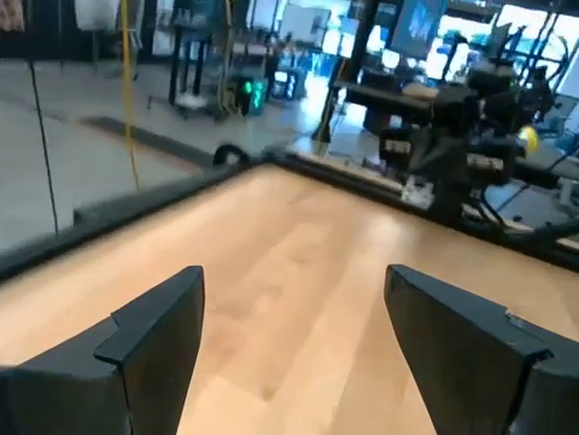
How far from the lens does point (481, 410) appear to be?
7.1 cm

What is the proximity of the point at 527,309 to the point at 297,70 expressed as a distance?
208.30 inches

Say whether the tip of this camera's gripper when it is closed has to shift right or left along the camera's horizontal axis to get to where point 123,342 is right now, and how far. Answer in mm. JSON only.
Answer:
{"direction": "left", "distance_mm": 28}

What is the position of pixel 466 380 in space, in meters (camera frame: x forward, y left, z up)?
(0.075, -0.033, -0.030)

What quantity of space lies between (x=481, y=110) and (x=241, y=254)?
15.73 inches

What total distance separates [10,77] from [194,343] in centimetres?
587.6

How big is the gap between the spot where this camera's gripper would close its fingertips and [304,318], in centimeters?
30.3

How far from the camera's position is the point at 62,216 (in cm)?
207.8

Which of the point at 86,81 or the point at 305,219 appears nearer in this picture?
the point at 305,219

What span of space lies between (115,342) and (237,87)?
5356 millimetres

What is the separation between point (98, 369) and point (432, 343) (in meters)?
0.066

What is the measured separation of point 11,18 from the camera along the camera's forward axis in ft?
14.795

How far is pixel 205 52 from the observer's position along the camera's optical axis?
4991 millimetres

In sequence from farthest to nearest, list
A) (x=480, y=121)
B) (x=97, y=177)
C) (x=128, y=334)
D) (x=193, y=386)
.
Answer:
(x=97, y=177), (x=480, y=121), (x=193, y=386), (x=128, y=334)

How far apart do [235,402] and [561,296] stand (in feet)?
1.718

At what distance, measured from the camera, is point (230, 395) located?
0.964 ft

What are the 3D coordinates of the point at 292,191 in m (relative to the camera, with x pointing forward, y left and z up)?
(0.720, -0.004, 0.047)

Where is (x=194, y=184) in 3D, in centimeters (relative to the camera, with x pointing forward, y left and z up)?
(60.5, 15.0, 5.2)

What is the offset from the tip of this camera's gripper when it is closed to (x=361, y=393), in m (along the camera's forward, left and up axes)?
(0.221, -0.058, -0.127)

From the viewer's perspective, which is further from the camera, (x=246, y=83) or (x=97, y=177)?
(x=246, y=83)

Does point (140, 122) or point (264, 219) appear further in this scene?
point (140, 122)

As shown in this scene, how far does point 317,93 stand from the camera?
5559 mm

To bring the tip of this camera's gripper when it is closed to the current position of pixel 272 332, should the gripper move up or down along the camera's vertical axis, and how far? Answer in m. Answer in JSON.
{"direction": "down", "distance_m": 0.089}

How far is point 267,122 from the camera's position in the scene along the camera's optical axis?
522.5cm

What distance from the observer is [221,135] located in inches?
166.87

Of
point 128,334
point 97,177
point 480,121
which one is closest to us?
point 128,334

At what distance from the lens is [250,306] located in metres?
0.395
